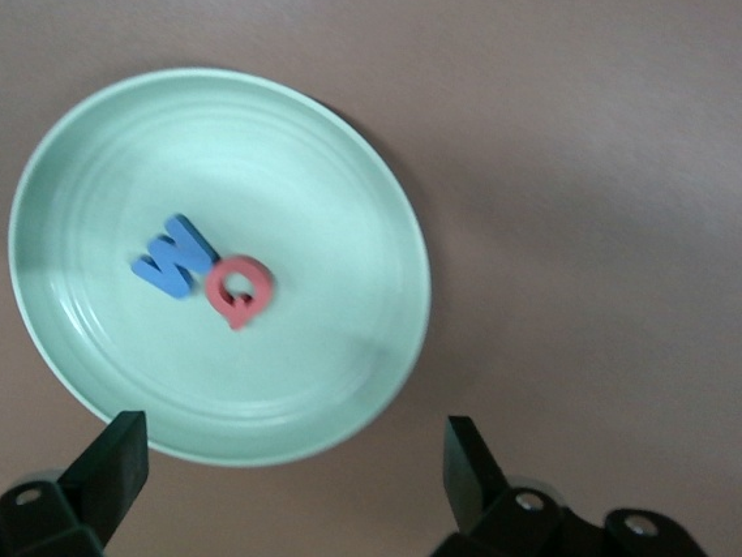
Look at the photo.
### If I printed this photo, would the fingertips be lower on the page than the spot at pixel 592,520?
no

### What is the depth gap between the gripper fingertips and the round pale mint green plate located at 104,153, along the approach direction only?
8.3cm

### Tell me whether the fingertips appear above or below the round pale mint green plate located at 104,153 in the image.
below

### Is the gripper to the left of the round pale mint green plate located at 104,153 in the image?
no

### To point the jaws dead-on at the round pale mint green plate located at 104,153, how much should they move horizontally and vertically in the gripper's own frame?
left: 9.6cm / up: 10.1cm

